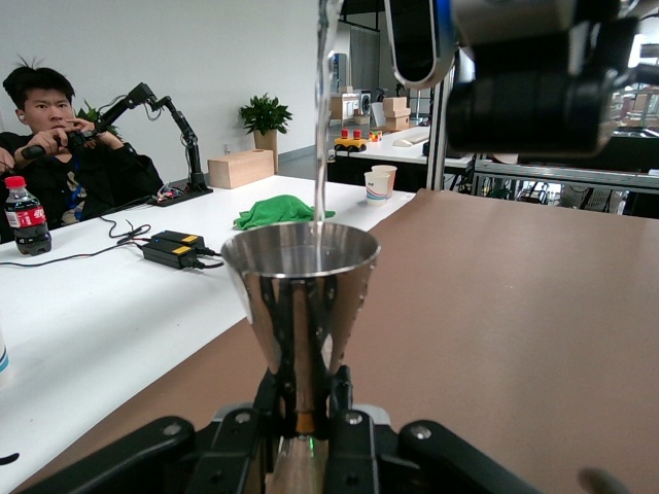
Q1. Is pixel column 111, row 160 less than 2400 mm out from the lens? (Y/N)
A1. Y

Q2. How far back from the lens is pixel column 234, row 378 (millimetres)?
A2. 462

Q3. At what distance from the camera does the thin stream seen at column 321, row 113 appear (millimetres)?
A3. 141

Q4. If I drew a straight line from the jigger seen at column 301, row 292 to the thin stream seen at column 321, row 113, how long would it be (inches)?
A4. 2.7

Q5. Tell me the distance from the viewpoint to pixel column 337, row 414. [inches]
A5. 4.8

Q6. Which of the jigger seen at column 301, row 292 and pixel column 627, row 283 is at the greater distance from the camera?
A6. pixel column 627, row 283

